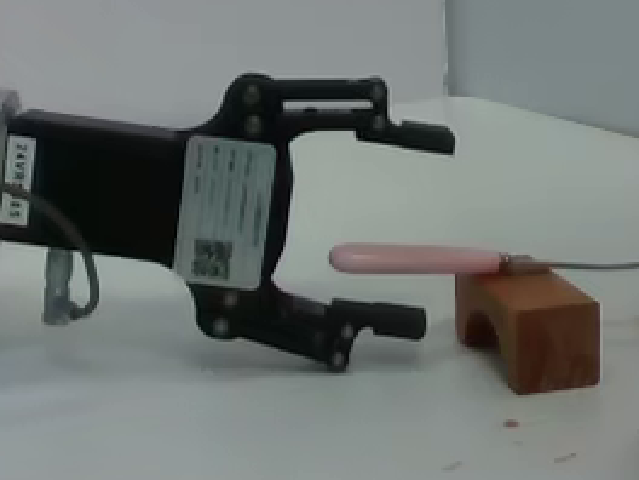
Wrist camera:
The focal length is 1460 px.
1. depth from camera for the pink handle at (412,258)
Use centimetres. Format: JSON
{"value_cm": 50.5}
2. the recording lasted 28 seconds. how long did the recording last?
it lasted 28 seconds.
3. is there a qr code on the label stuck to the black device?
yes, there is
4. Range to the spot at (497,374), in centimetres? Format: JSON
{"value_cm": 50.2}
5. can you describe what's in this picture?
a black robot gripper with open jaws faces a pink-handled utensil with a thin metal shaft resting on a brown arch-shaped block on a white table.
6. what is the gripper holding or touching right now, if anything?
it isn't holding anything; its jaws are open.
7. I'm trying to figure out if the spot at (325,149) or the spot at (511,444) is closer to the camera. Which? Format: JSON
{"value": "spot at (511,444)"}
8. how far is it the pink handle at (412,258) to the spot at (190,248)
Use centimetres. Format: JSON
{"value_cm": 7.7}
